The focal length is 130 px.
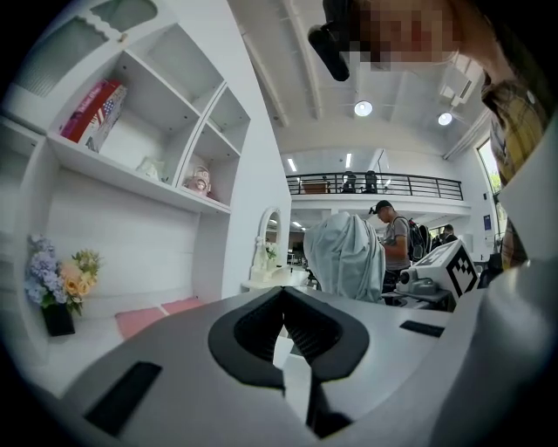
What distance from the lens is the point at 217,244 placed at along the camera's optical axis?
60.0 centimetres

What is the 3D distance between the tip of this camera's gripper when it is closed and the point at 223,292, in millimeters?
597

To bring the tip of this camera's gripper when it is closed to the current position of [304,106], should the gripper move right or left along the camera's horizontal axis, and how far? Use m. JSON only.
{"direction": "right", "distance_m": 0.908}

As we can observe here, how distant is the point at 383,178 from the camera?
3.646m

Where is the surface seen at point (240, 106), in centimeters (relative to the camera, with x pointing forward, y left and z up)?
(59.1, 22.7, 67.5)

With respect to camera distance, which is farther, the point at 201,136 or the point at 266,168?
the point at 266,168

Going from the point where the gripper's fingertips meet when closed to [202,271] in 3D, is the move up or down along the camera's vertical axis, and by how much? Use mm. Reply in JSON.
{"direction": "down", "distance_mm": 200}

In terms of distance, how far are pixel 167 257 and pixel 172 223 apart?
167 mm

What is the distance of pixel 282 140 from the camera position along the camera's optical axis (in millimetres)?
4790

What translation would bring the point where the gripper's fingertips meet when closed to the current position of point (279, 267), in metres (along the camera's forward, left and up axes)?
(1.436, 0.011, -0.484)

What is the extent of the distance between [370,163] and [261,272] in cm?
584.5

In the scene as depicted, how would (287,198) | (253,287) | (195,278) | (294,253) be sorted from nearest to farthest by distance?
(195,278) < (253,287) < (287,198) < (294,253)

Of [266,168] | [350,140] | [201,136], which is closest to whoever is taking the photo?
[201,136]

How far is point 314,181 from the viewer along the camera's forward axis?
4.485 metres

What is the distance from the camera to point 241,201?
3.371 feet

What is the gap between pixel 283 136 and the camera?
4.747 meters

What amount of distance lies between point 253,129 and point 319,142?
13.805ft

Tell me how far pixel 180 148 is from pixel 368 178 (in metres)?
4.867

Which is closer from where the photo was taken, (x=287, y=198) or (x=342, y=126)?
(x=287, y=198)

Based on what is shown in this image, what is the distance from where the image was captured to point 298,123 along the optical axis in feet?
14.704

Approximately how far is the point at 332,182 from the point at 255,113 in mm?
3818

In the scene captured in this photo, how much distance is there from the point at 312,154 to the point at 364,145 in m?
2.031

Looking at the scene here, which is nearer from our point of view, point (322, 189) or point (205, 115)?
point (205, 115)

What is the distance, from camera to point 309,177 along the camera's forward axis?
4.732 m

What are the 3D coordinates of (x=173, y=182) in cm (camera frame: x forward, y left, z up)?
(34.0, 33.4, 13.1)

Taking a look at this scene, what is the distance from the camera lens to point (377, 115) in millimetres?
3414

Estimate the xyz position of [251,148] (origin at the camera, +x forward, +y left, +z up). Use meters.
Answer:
(1.124, 0.264, 0.699)
